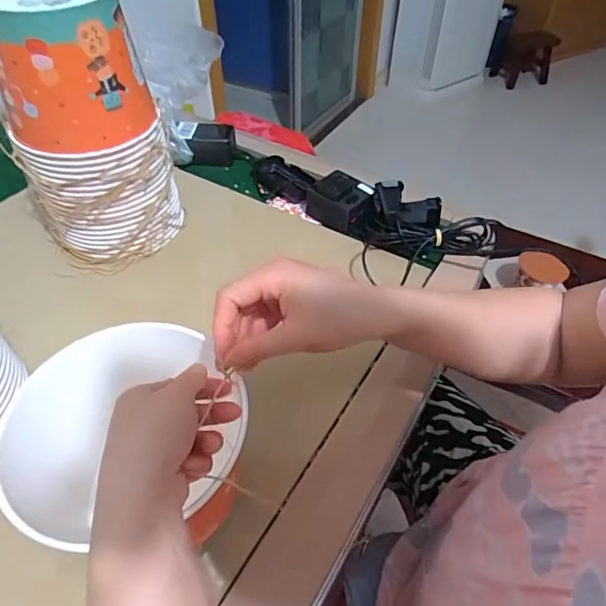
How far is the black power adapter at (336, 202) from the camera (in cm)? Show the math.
Endpoints: (309, 188), (370, 218)
Actual size ≈ 9.8 cm
Size in the image = sqrt((370 - 309)^2 + (218 - 188)^2) = 68 px
Focal length ≈ 460 px
Depth = focal length * actual size / size in the image = 460 * 9.8 / 68 = 66.3 cm
